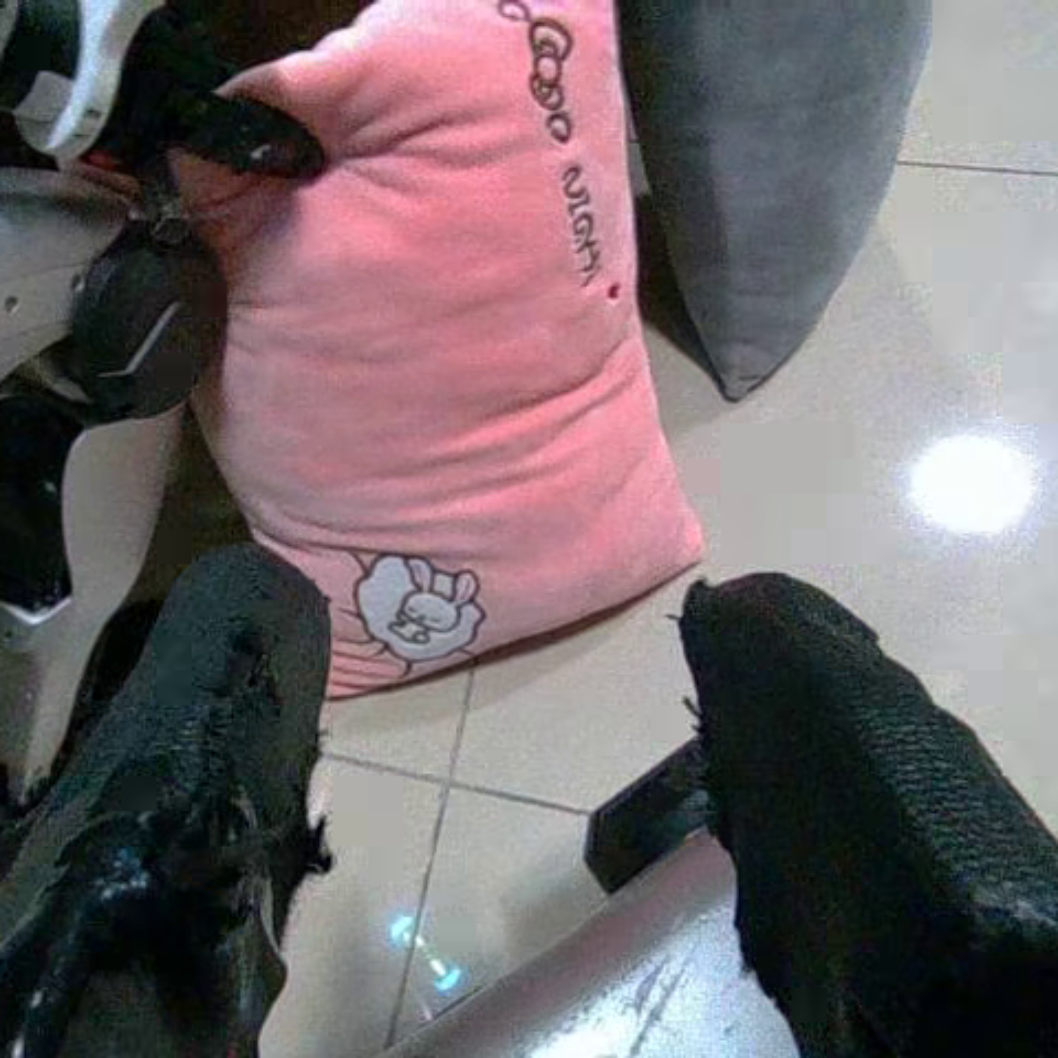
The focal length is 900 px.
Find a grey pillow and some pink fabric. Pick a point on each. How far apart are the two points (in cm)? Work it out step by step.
Grey pillow: at (770, 104), depth: about 48.3 cm
Pink fabric: at (430, 417), depth: about 44.9 cm
Gap in the image plane: about 25.2 cm
Depth gap = 48.3 - 44.9 = 3.4 cm
Distance = sqrt(gap in the image plane^2 + depth gap^2) = sqrt(25.2^2 + 3.4^2) = 25.4 cm
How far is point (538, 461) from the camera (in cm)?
47.9
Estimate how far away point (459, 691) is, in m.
0.579
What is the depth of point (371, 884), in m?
0.533
